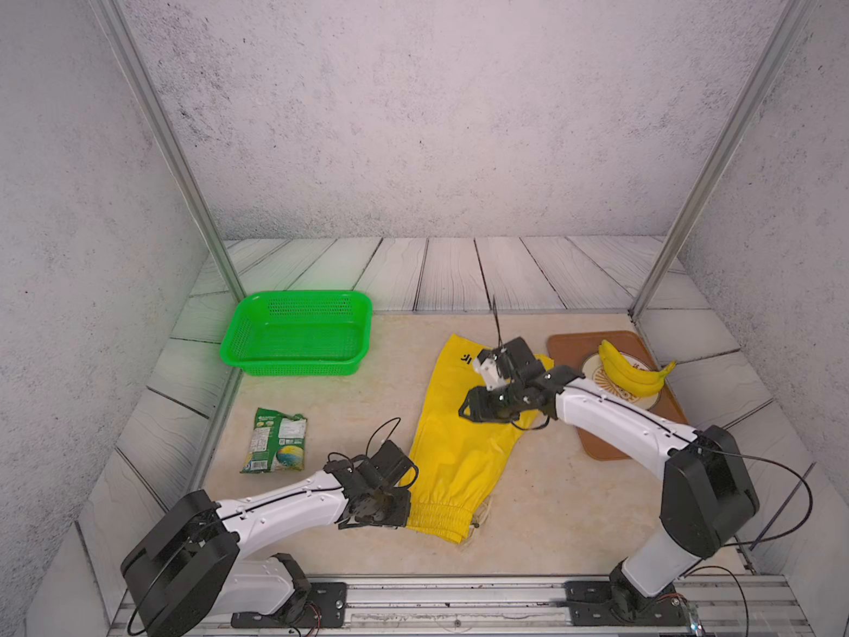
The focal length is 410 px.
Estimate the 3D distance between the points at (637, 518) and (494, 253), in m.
0.706
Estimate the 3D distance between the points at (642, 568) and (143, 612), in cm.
64.2
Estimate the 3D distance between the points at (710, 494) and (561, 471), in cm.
48.8
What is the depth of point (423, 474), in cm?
88.0
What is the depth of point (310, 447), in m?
0.958
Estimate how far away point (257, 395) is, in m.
1.060
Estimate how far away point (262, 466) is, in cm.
90.8
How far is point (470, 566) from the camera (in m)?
0.795
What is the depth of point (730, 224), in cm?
89.8
